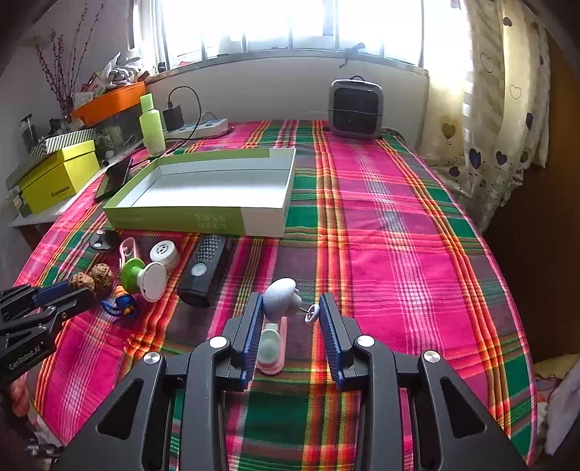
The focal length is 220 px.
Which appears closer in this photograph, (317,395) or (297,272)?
(317,395)

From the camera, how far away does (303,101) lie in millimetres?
598

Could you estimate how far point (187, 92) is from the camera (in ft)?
1.900

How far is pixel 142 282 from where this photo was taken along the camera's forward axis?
14.5 centimetres

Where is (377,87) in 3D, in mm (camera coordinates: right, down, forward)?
(180, -308, 364)

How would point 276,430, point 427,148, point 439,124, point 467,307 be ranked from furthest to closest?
point 427,148 > point 439,124 > point 467,307 > point 276,430

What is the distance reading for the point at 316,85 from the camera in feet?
1.846

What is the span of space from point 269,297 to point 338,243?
0.117 meters

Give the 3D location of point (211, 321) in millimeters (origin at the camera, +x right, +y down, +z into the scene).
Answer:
(-60, 65, 155)

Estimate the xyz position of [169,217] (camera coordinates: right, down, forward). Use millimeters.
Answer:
(-129, -20, 215)

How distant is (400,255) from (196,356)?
0.194 meters

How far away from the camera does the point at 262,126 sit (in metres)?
0.531

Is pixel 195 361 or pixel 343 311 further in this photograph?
pixel 343 311

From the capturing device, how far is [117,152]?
0.530 meters

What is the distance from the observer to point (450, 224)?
0.753 feet

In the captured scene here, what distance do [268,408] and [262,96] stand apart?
73.2 centimetres

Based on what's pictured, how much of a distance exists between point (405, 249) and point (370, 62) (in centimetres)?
62.2

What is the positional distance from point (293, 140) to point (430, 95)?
50.7 cm

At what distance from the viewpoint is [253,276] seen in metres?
0.187

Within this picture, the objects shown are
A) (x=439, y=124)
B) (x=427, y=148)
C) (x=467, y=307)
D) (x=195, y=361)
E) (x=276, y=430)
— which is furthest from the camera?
(x=427, y=148)

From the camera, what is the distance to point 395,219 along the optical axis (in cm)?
23.7

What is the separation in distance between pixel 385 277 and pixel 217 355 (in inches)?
6.12

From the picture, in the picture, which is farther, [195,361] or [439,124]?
[439,124]
